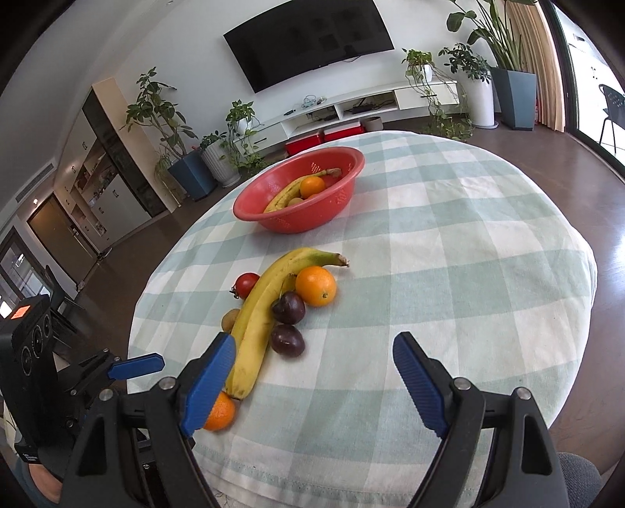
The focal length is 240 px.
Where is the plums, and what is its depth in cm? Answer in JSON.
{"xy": [287, 340], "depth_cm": 18.3}
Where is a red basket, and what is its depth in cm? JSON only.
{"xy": [250, 195], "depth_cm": 35.4}
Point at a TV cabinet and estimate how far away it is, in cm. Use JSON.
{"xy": [371, 106], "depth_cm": 166.4}
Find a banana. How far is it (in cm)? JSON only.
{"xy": [262, 313], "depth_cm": 20.4}
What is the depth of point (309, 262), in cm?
23.3
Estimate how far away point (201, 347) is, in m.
0.239
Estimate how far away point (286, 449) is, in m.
0.135
